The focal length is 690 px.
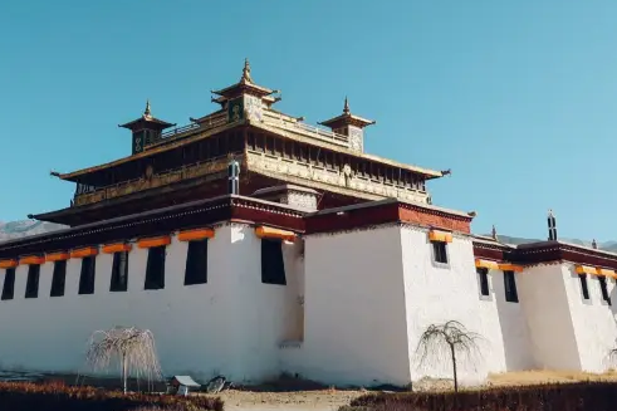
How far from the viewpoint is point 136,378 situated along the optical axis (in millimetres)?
22216

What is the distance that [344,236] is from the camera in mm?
22444

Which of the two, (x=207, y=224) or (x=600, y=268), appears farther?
(x=600, y=268)

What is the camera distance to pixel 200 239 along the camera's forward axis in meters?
22.5

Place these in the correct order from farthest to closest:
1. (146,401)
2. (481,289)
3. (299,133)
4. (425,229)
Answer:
(299,133), (481,289), (425,229), (146,401)

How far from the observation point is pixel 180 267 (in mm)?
22880

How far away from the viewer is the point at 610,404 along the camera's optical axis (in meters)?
20.2

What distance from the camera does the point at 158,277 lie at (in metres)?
23.5

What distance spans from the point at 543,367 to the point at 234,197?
52.1 feet

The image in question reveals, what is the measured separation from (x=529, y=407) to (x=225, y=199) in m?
10.4

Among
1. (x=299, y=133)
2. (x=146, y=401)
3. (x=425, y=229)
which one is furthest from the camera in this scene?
(x=299, y=133)

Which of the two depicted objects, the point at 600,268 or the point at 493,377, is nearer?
the point at 493,377

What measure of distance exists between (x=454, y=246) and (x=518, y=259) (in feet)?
30.6

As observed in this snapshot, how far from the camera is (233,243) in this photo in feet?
71.3

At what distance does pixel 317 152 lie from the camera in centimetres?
3454

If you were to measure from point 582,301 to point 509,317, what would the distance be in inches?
145

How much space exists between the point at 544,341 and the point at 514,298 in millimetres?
2012

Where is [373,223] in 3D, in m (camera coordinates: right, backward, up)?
(1.96, -21.79, -0.53)

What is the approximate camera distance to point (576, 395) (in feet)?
62.1

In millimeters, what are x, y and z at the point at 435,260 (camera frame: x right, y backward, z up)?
(3873, -22327, -1697)

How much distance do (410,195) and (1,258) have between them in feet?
72.4

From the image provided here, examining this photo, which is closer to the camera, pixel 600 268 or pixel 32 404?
pixel 32 404

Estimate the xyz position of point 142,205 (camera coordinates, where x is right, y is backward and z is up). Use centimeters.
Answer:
(-845, -3424, -3)
